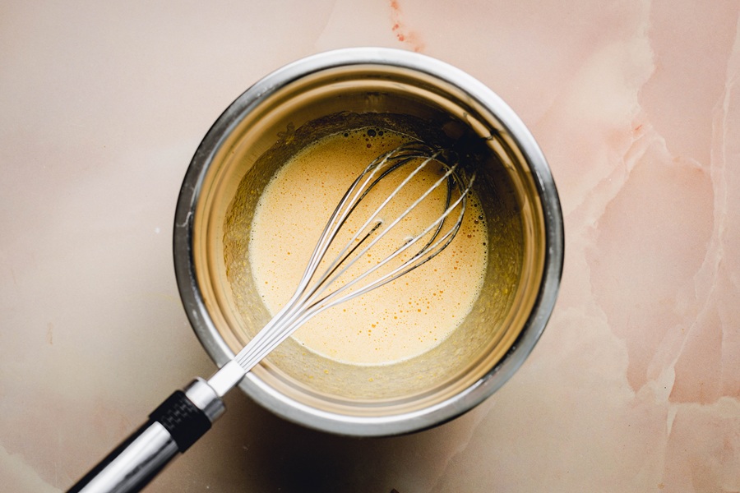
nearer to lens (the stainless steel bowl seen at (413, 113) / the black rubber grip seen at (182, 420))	The black rubber grip.
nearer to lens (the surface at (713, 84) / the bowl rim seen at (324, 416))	The bowl rim seen at (324, 416).
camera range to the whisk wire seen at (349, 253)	43.5 centimetres.
